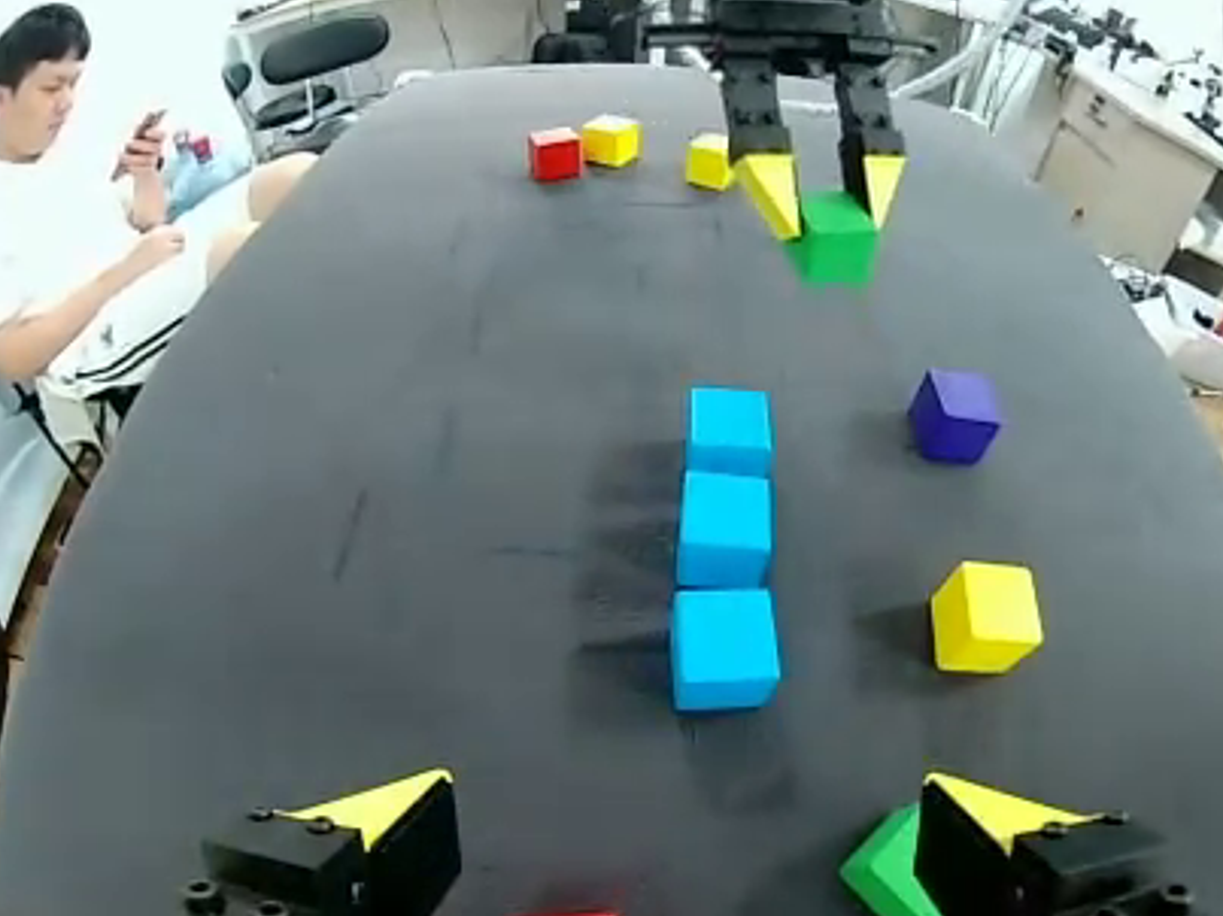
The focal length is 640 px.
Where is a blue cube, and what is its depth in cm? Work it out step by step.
Position in the image: (720, 635)
Endpoints: (671, 653), (774, 648)
Size in pixels = √((774 - 671)² + (653 - 648)²) = 103 px
Actual size ≈ 3.2 cm
Depth = focal length · actual size / size in pixels = 640 · 3.2 / 103 = 19.9 cm
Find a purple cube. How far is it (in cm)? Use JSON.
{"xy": [954, 407], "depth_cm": 25.6}
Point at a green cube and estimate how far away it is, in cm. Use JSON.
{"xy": [833, 250], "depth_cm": 23.6}
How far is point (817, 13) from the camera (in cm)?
19.6
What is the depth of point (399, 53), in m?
1.879
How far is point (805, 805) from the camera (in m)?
0.196
